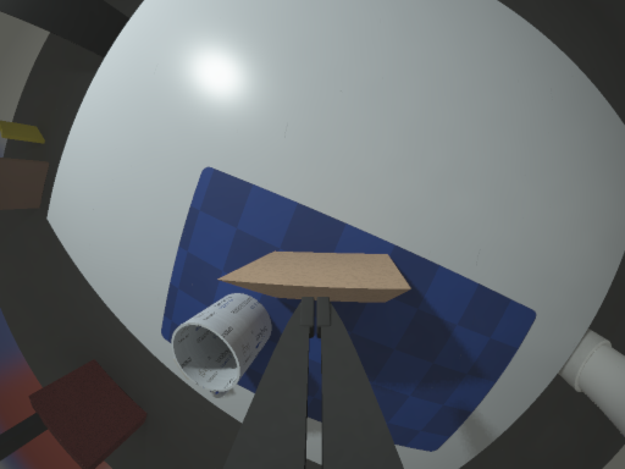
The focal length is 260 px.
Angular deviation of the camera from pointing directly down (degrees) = 11
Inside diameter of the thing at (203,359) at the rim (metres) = 0.067
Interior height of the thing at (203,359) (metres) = 0.082
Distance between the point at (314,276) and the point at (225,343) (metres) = 0.183
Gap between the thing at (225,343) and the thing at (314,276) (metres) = 0.019
